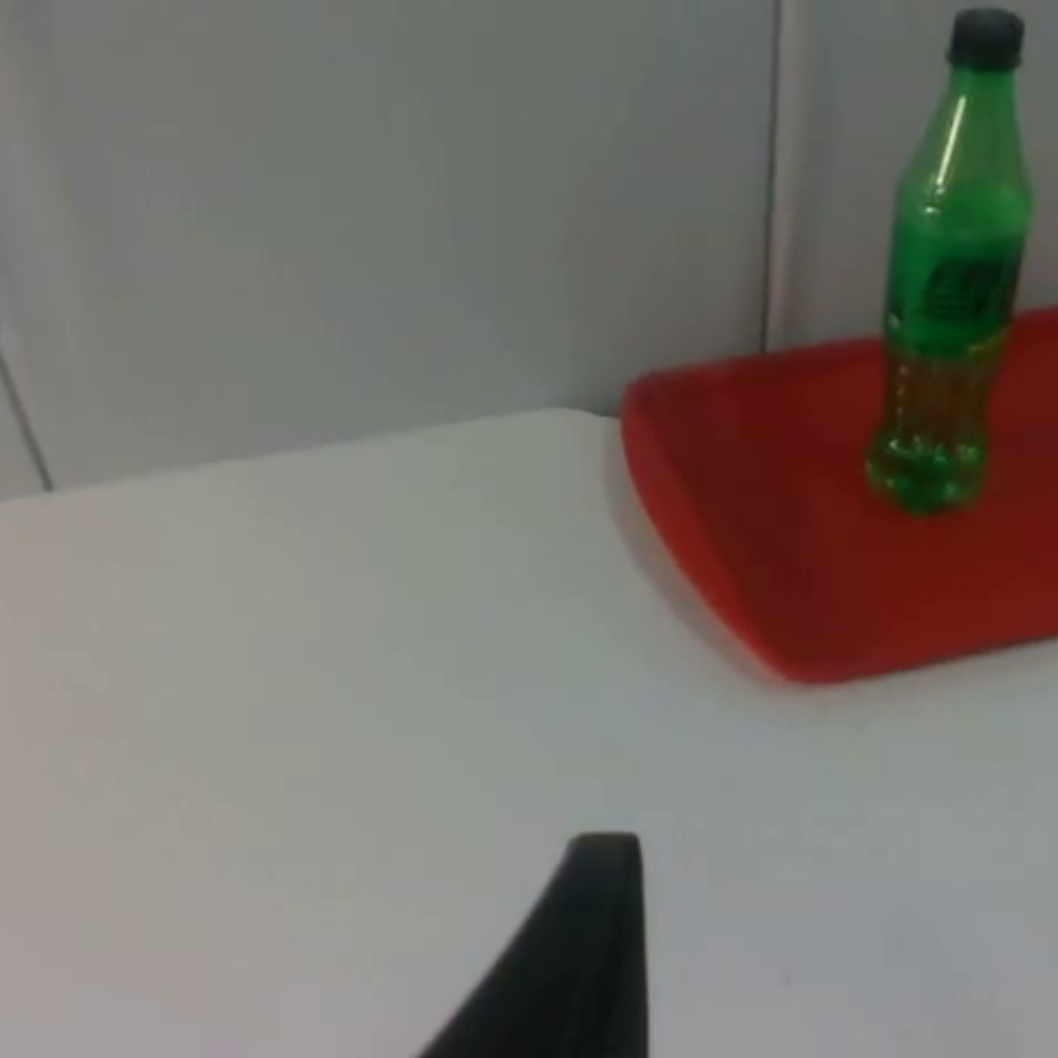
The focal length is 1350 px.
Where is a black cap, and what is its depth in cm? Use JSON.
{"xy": [988, 34], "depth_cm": 55.1}
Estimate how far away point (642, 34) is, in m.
0.651
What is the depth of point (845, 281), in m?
0.788
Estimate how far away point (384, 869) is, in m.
0.528
